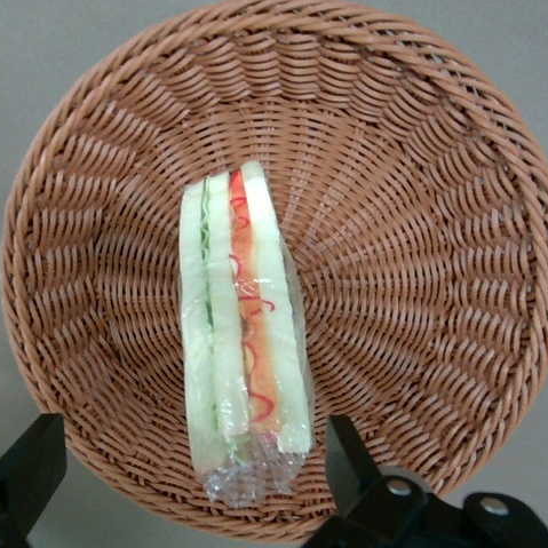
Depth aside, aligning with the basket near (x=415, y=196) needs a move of 118 millimetres right and 84 millimetres up.
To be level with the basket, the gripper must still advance 105 millimetres.
